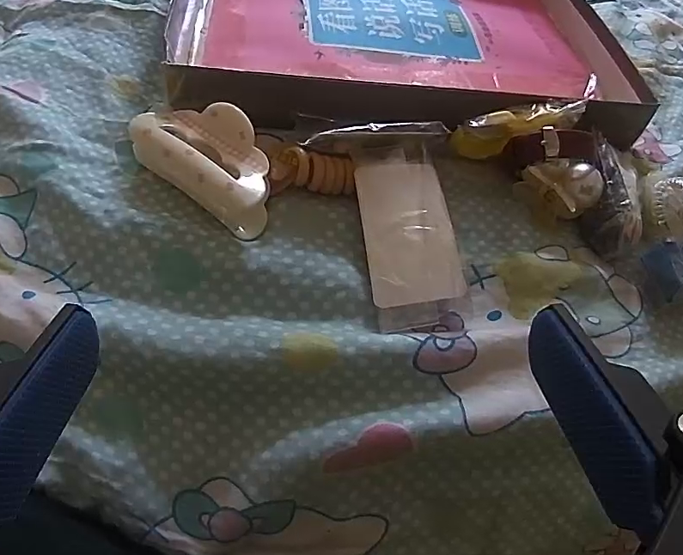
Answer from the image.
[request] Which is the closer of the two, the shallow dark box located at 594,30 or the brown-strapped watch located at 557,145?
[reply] The brown-strapped watch
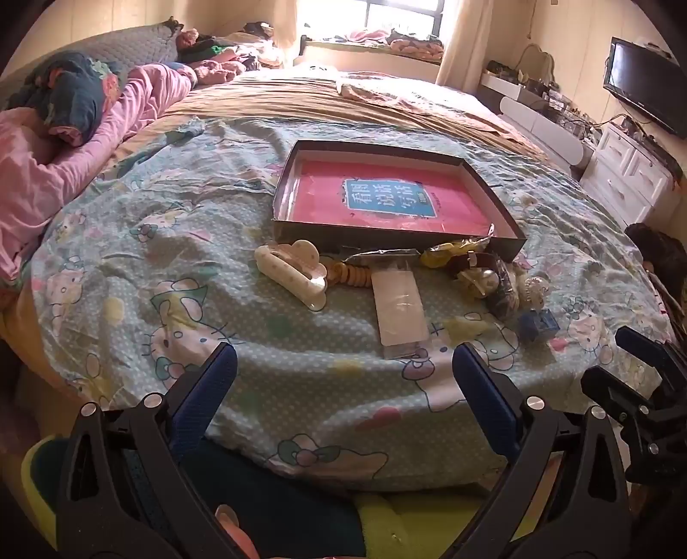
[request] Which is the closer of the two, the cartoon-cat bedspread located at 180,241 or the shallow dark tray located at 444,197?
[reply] The cartoon-cat bedspread
